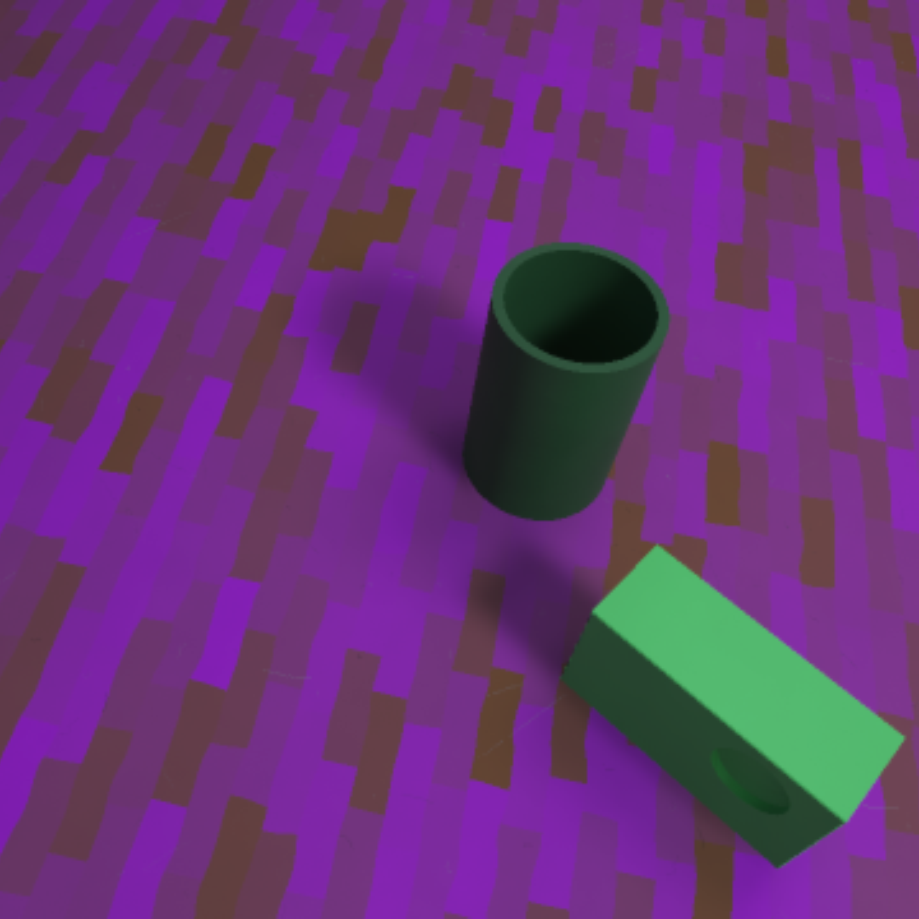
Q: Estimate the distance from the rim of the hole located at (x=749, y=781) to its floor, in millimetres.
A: 4mm
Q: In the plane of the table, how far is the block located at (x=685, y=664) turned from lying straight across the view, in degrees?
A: 42 deg
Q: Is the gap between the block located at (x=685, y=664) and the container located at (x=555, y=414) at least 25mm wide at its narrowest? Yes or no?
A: yes
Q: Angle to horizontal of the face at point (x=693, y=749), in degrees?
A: 90 deg
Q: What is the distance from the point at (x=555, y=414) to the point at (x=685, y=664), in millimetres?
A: 97mm
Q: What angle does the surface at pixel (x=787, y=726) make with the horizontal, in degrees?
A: 0 deg
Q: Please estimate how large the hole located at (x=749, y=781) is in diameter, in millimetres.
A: 28mm
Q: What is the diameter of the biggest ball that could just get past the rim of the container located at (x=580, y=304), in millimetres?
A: 56mm
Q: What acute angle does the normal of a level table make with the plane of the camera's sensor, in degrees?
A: 54 deg
